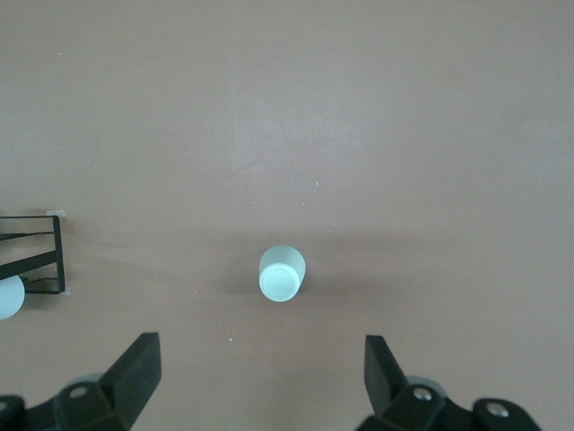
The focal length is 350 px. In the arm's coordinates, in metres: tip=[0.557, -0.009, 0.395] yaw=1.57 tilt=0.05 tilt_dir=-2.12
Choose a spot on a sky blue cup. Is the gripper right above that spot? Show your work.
Sky blue cup: at (282, 265)
Going straight down, the gripper lands at: (291, 231)
Offset right in the picture ≈ -0.011 m
Offset up in the picture ≈ -0.036 m
Picture right, in the arm's axes = (cos(yaw), sin(yaw)) = (cos(1.57), sin(1.57)) = (0.001, 1.000)
Picture up, in the arm's axes = (-sin(yaw), cos(yaw)) = (-1.000, 0.001)
Move = offset right × picture right + offset up × picture up = -0.011 × (0.001, 1.000) + (-0.036) × (-1.000, 0.001) = (0.036, -0.011) m
Goal = tip + move = (0.557, -0.009) + (0.036, -0.011) = (0.593, -0.020) m
Distance to move = √(0.036² + (-0.011)²) = 0.038 m
Lined up (within 0.02 m)? 0.038 ≥ 0.02, so no
